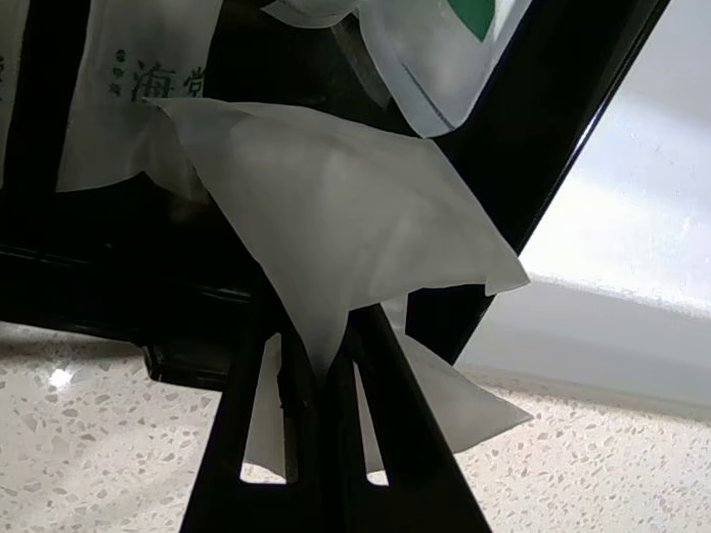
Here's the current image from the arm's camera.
Input: Is the surface at column 389, row 14 less than 7 cm out from the lens?
Output: no
Input: I want to know how far the surface at column 697, row 216 is from the camera. Measure in cm.
Output: 45.7 cm
Input: Between the surface at column 17, row 394 and the surface at column 619, row 126, which is at greater depth?
Output: the surface at column 619, row 126
Input: If I'm looking through this camera, how far away is the surface at column 553, row 121 (cm)?
Output: 18.8 cm
Input: Length of the straight line joining the surface at column 553, row 121 and the surface at column 176, row 225 (cm)?
Output: 10.6 cm
